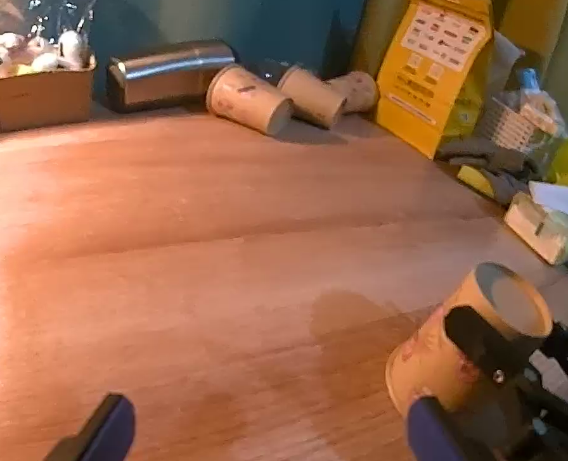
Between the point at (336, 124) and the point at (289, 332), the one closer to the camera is the point at (289, 332).
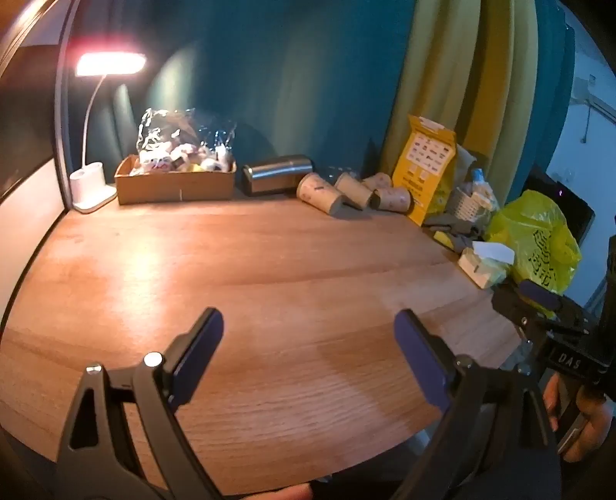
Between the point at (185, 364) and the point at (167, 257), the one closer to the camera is the point at (185, 364).
